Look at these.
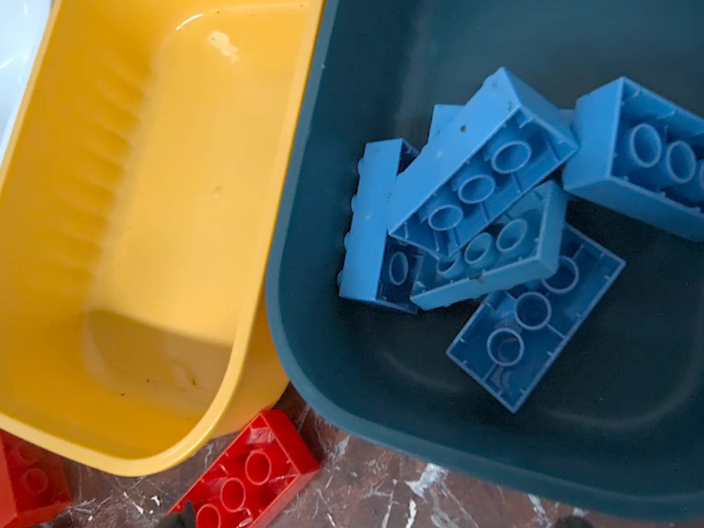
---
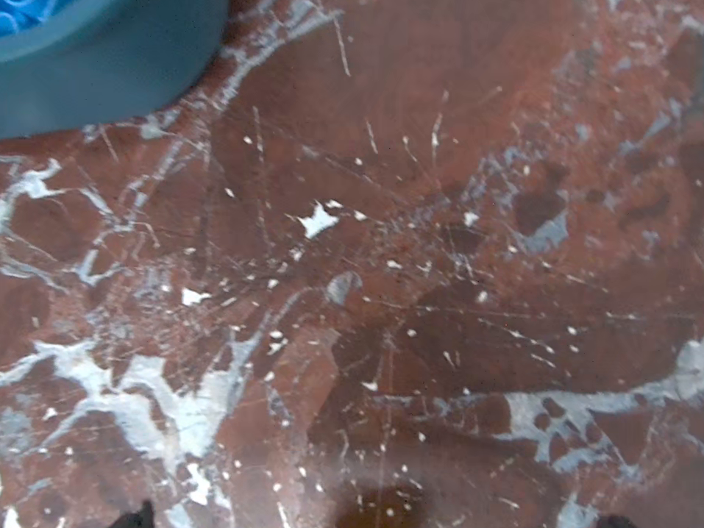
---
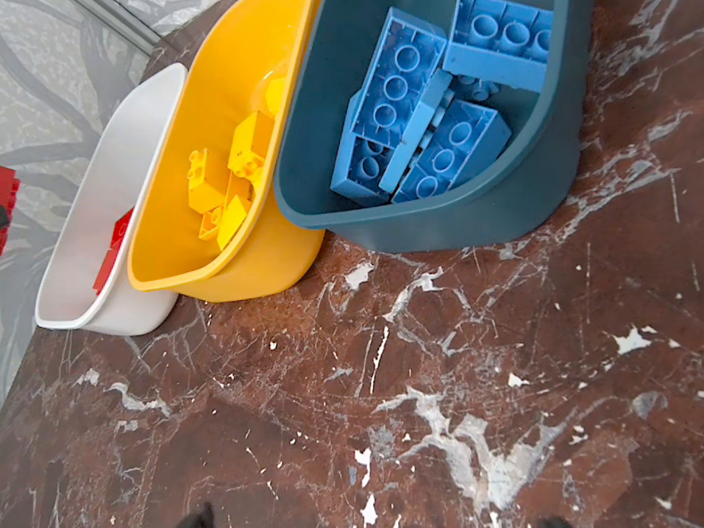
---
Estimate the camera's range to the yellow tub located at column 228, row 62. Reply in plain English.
Measured from the camera, the yellow tub located at column 228, row 62 is 447 mm away.
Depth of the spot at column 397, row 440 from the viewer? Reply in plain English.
The spot at column 397, row 440 appears at a camera distance of 250 mm.
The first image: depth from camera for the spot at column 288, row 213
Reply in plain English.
Relative to the camera, the spot at column 288, row 213 sits at a depth of 181 mm.
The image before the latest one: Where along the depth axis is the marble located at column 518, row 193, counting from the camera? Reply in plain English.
By my estimate, the marble located at column 518, row 193 is 166 mm from the camera.
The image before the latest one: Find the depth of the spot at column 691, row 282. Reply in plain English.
By my estimate, the spot at column 691, row 282 is 157 mm from the camera.
